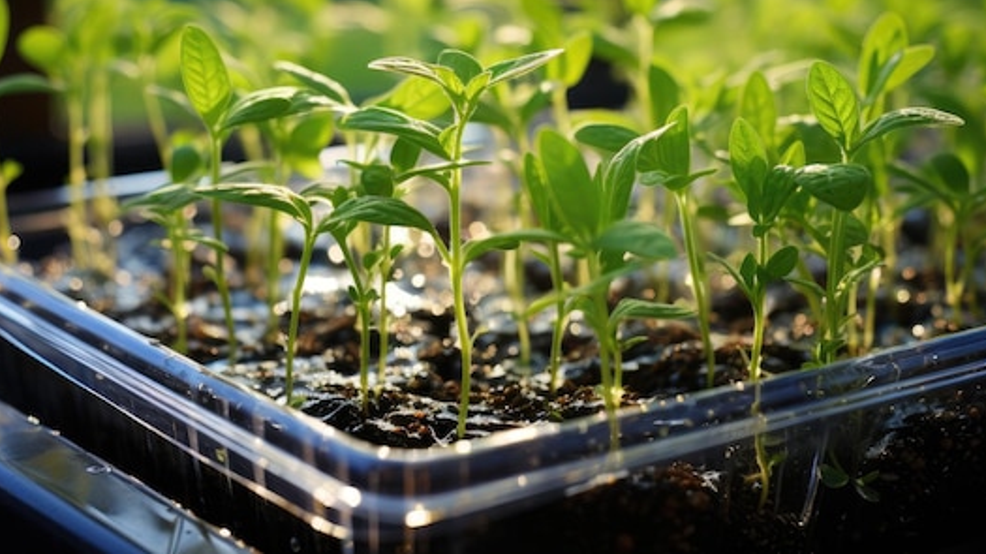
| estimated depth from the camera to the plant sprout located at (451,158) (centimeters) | 43.3 |
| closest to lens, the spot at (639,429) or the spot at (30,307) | spot at (639,429) |
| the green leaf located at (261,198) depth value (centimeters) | 42.5 |
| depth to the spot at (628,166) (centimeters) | 42.1 |
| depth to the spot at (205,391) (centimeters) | 41.1 |
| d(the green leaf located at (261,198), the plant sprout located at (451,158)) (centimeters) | 4.2 |
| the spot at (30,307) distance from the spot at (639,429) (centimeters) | 16.3 |
